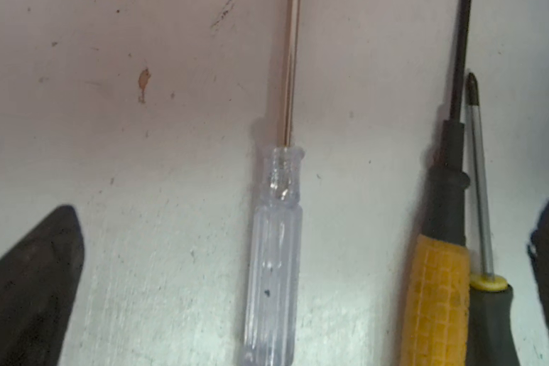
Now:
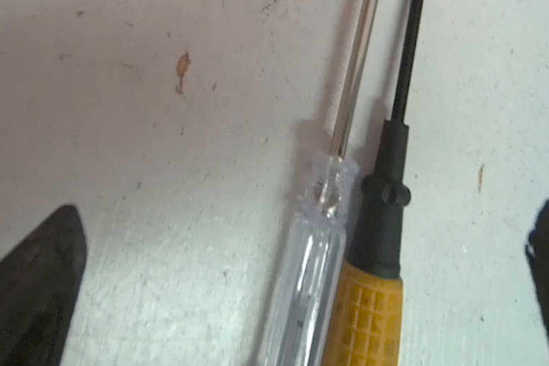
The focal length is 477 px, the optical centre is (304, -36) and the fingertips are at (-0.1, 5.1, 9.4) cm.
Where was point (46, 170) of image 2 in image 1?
[35, 173]
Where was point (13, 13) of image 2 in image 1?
[0, 49]
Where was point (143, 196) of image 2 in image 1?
[116, 190]
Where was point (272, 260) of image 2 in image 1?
[240, 242]
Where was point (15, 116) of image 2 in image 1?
[7, 131]
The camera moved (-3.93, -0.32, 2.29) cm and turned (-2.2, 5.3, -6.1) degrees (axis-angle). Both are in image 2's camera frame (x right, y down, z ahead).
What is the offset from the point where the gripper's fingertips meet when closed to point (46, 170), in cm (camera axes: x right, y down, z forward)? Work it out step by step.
In image 1: (35, 173)
Lens distortion: small
With the camera's turn undone = (35, 173) rotated by (2.2, -5.3, 6.1) degrees = (-43, 130)
Disparity in x = -43 − 46 = -89 px
Pixels from centre = -43 − 304 = -347 px
Depth = (focal length × move right − pixels from centre × move ahead) ÷ disparity = (477 × (-3.93) − (-347) × 2.29) ÷ (-89) = (-1874.61 − (-794.63)) ÷ (-89) = -1079.98 ÷ (-89) = 12.1 cm
Right of the camera ≈ -6.6 cm
Down from the camera ≈ 4.9 cm
Offset = (right, down, depth) − fingertips = (-6.6, 4.9, 12.1) − (-0.1, 5.1, 9.4) = (-6.5, -0.2, 2.7) cm
Between the fingers? no
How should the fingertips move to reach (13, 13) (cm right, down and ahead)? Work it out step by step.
In image 1: (0, 49)
Lens distortion: small
With the camera's turn undone = (0, 49) rotated by (2.2, -5.3, 6.1) degrees = (-71, -2)
Disparity in x = -71 − 13 = -84 px
Pixels from centre = -71 − 304 = -375 px
Depth = (focal length × move right − pixels from centre × move ahead) ÷ disparity = (477 × (-3.93) − (-375) × 2.29) ÷ (-84) = (-1874.61 − (-858.75)) ÷ (-84) = -1015.86 ÷ (-84) = 12.1 cm
Right of the camera = (x − centre x) × depth ÷ focal length = (13 − 304) × 12.1 ÷ 477 = -7.4 cm
Down from the camera = (y − centre y) × depth ÷ focal length = (13 − (-36)) × 12.1 ÷ 477 = 1.2 cm
Offset = (right, down, depth) − fingertips = (-7.4, 1.2, 12.1) − (-0.1, 5.1, 9.4) = (-7.3, -3.9, 2.7) cm
Between the fingers? no
